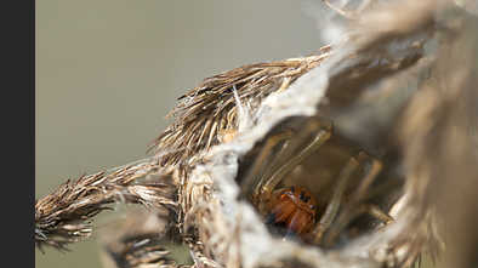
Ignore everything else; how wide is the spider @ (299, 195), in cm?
Roughly 1.6 cm.
